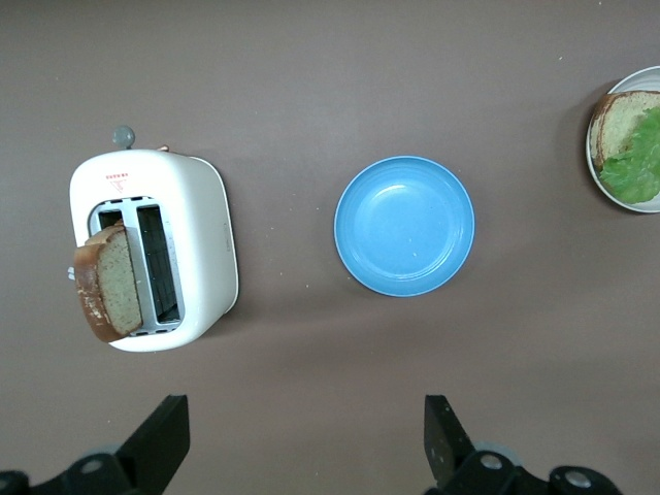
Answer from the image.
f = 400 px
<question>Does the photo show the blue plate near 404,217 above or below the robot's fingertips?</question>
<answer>Above</answer>
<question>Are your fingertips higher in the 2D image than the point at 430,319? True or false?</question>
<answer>False</answer>
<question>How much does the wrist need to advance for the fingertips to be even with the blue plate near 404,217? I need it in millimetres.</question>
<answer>About 424mm</answer>
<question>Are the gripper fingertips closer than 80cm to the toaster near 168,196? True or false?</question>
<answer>True</answer>
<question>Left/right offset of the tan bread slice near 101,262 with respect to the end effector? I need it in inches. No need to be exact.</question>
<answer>Left 8in</answer>
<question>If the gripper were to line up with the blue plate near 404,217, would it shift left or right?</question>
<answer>Right</answer>
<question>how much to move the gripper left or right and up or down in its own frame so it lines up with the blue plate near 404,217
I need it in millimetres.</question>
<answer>Right 113mm, up 76mm</answer>
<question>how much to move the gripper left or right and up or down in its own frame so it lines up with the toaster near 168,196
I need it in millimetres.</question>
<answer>Left 164mm, up 98mm</answer>
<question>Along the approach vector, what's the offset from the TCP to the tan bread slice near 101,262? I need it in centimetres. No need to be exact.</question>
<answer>About 21cm</answer>
